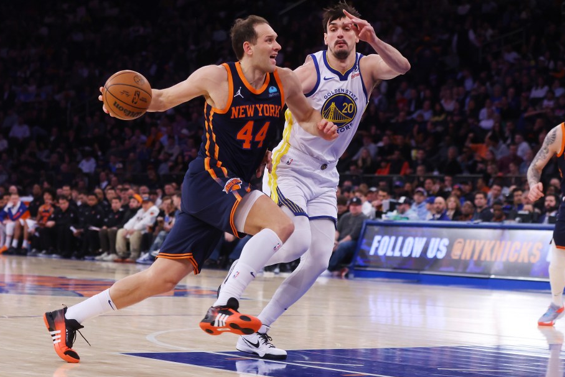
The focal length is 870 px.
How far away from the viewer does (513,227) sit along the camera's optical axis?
14295mm

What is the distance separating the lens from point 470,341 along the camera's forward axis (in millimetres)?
7224

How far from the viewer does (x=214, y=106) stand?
5.47 m

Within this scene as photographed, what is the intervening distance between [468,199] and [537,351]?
31.4 feet

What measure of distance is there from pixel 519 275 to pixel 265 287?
4.31 meters

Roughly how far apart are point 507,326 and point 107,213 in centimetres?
1282

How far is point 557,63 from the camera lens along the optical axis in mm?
19760

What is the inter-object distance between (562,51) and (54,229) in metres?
12.5

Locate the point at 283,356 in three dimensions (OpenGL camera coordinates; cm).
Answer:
(1, -112, -580)

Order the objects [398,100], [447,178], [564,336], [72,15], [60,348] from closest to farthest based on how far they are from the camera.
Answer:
[60,348]
[564,336]
[447,178]
[398,100]
[72,15]

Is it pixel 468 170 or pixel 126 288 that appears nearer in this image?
pixel 126 288

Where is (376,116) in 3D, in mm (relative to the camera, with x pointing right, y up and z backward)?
(2265, 1742, -21012)

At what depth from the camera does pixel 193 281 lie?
43.5ft

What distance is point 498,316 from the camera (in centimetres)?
956

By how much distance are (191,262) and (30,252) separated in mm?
16701

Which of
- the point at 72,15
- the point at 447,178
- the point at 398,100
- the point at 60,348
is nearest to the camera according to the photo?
the point at 60,348

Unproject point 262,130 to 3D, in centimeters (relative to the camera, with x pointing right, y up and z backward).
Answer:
(-12, 37, -552)

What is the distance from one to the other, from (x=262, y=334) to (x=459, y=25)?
17.7 metres

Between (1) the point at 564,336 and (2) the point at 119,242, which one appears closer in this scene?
(1) the point at 564,336

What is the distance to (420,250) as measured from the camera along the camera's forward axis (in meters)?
15.4

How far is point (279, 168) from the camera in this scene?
639cm

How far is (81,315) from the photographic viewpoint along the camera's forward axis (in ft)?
17.8

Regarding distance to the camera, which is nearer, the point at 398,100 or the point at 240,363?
the point at 240,363
